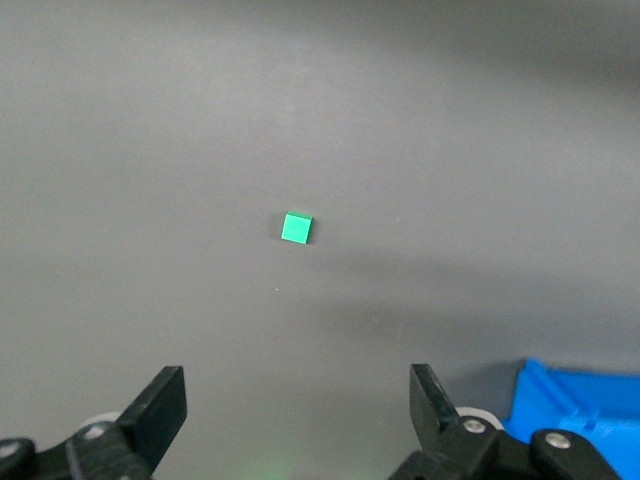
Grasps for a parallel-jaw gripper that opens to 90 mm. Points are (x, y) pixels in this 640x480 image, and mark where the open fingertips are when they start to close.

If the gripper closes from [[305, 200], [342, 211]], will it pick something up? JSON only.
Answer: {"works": false, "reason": "misses"}

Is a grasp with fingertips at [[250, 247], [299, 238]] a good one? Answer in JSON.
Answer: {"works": false, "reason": "finger_hits_object"}

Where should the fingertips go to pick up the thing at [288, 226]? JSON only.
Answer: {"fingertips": [[279, 221], [316, 230]]}

